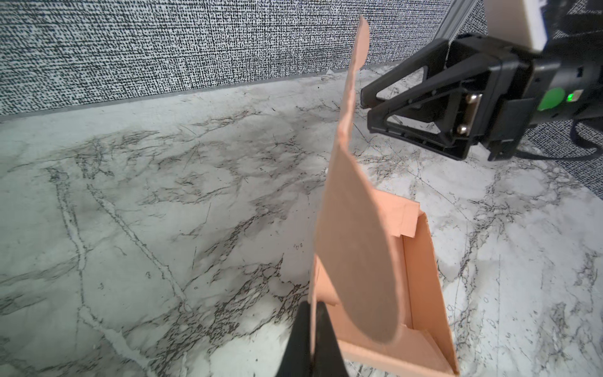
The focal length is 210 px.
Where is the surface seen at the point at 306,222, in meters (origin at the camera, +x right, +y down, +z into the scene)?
(-0.005, 0.032, 0.253)

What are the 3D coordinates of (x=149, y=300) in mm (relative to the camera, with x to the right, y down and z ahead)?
(-142, 87, 184)

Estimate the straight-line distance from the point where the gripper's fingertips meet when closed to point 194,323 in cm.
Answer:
14.4

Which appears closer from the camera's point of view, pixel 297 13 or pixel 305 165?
pixel 305 165

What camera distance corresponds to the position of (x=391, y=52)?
1.789 feet

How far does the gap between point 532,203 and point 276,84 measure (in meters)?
0.48

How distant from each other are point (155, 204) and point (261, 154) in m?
0.13

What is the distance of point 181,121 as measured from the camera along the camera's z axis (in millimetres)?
292

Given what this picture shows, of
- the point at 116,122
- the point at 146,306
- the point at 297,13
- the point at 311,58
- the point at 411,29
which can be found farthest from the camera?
the point at 411,29

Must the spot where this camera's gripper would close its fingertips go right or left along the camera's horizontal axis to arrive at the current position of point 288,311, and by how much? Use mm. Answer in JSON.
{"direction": "left", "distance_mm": 20}

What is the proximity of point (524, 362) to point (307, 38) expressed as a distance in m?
0.53

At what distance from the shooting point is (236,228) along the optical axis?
0.23 meters

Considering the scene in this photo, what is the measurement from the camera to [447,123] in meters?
0.17

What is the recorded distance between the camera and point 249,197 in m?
0.26

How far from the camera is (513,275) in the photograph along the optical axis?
0.901ft

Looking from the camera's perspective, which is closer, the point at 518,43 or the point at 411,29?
the point at 518,43

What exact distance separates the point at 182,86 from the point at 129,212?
0.23 m

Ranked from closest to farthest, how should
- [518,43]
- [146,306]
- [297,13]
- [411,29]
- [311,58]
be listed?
[518,43] < [146,306] < [297,13] < [311,58] < [411,29]

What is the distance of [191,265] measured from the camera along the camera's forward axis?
0.670 feet

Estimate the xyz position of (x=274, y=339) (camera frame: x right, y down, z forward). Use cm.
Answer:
(-3.3, 12.2, 18.8)

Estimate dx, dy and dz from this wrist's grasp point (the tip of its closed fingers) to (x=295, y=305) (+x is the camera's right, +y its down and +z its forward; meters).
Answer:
(-0.014, 0.051, 0.111)

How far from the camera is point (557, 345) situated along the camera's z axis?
0.24 m

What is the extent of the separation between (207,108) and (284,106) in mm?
119

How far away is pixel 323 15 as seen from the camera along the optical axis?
15.36 inches

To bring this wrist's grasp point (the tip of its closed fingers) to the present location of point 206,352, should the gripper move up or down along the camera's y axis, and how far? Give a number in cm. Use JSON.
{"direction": "down", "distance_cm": 7.2}

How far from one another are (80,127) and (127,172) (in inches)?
3.58

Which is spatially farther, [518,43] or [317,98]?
[317,98]
